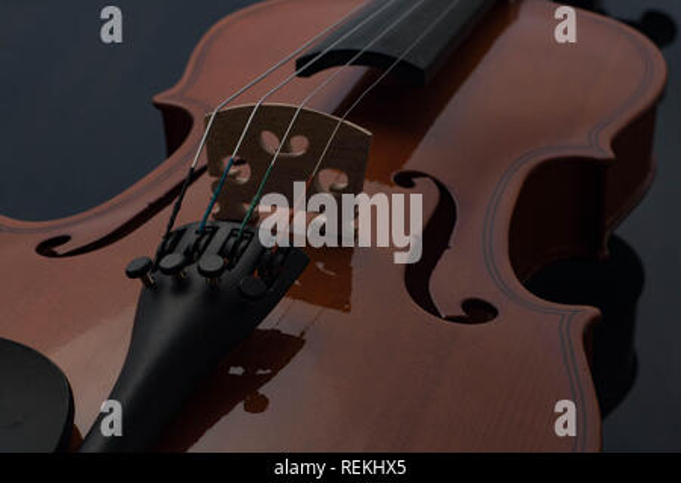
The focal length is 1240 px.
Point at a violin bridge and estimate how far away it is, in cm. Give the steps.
Position in the image: (288, 161)
Edge pixels: (208, 161), (368, 150)
Span in pixels = sqrt((368 - 208)^2 + (161 - 150)^2) = 160 px
Real span: about 4.0 cm
Distance = focal length * real span / span in pixels = 1240 * 4.0 / 160 = 31.0 cm
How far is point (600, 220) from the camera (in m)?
0.387
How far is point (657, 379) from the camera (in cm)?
38.5
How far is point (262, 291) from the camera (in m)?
0.271
